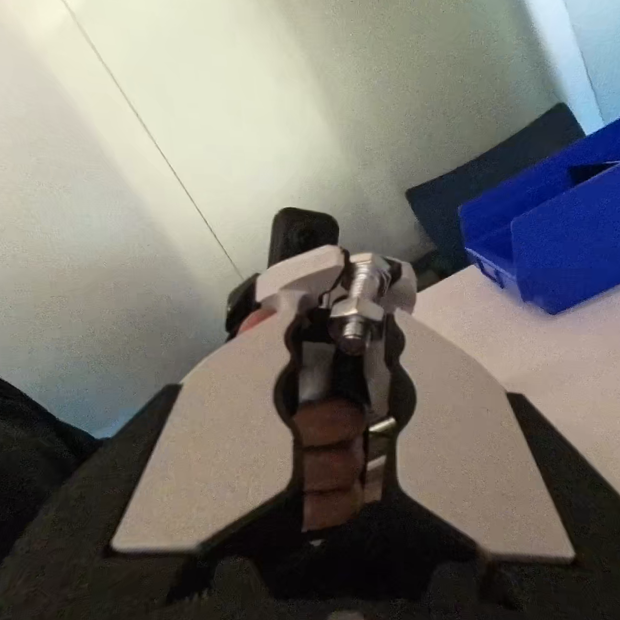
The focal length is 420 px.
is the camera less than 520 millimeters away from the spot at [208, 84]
no
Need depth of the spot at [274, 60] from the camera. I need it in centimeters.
125.9 centimeters
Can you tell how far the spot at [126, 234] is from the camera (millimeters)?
1384 millimeters
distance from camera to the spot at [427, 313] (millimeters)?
549 millimeters
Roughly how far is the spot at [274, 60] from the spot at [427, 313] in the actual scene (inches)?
40.5 inches
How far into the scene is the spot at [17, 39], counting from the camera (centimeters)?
126.6 centimeters
